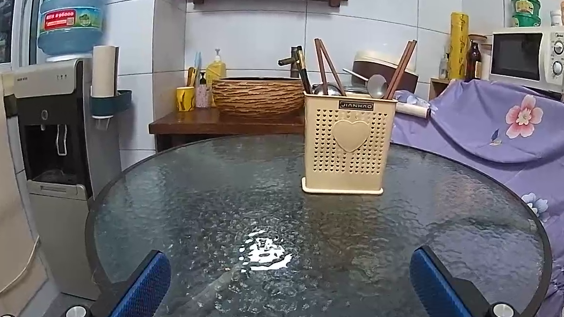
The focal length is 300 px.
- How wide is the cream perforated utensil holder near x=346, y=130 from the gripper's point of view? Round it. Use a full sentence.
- The cream perforated utensil holder near x=346, y=130 is approximately 13 centimetres in width.
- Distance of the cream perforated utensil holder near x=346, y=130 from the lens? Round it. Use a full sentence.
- The cream perforated utensil holder near x=346, y=130 lies at roughly 44 centimetres from the camera.
